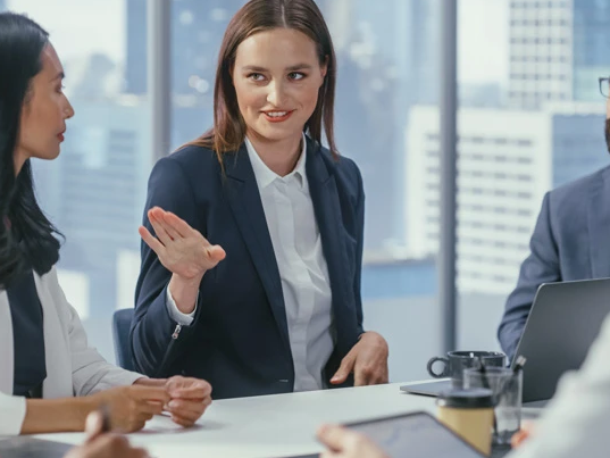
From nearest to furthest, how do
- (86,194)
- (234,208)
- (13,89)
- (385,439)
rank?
(385,439)
(13,89)
(234,208)
(86,194)

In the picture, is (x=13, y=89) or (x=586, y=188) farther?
(x=586, y=188)

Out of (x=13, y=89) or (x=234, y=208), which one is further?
(x=234, y=208)

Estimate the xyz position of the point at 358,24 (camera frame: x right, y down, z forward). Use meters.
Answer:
(0.25, -0.96, 8.31)

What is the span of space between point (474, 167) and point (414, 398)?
189 inches

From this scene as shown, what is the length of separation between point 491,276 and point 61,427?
5675 mm

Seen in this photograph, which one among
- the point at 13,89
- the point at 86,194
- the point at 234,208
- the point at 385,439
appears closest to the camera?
the point at 385,439

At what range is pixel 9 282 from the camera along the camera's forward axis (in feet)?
11.8

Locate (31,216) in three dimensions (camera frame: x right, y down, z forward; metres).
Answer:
(-0.63, -0.03, 4.04)

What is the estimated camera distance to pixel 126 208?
24.9 feet

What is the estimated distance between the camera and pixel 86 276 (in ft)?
24.6

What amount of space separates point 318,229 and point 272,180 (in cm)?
20

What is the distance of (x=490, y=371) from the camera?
3381 millimetres

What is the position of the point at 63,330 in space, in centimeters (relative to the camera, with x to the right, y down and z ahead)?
(-55, 23, 398)

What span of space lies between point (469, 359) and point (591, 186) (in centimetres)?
175

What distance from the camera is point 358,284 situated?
5.16 meters

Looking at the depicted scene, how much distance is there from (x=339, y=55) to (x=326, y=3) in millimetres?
243

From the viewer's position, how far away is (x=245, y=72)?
4.83 m

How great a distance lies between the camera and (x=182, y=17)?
7.58 m

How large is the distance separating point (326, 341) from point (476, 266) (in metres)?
4.10

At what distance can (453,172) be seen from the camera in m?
8.69

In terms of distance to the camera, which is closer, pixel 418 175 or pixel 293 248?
pixel 293 248

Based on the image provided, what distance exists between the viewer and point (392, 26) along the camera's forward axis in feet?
27.7
